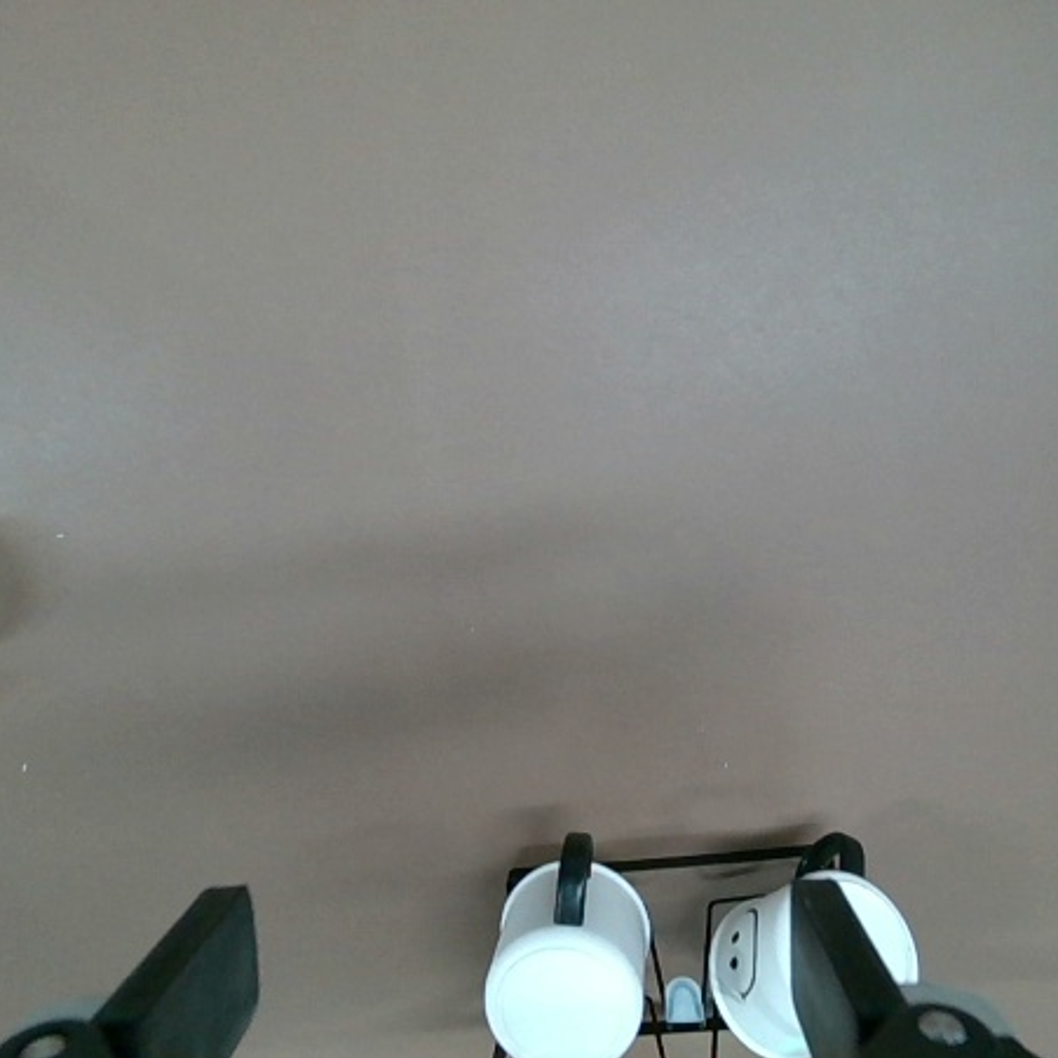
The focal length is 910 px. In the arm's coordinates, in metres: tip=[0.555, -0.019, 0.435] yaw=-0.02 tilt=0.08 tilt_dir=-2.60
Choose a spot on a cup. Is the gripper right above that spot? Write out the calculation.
Cup: pixel (575, 932)
Spot straight below the gripper: (608, 551)
Error right in the picture ~ -0.015 m
Error up in the picture ~ -0.193 m
Picture right, in the arm's axes = (cos(yaw), sin(yaw)) = (cos(-0.02), sin(-0.02)) = (1.000, -0.020)
Picture up, in the arm's axes = (-sin(yaw), cos(yaw)) = (0.020, 1.000)
Move = error right * picture right + error up * picture up = -0.015 * (1.000, -0.020) + (-0.193) * (0.020, 1.000) = (-0.019, -0.193) m
Target = tip + move = (0.555, -0.019) + (-0.019, -0.193) = (0.536, -0.212) m
Length of the move = sqrt((-0.019)**2 + (-0.193)**2) = 0.194 m
Lined up (within 0.02 m)? 0.194 >= 0.02, so no
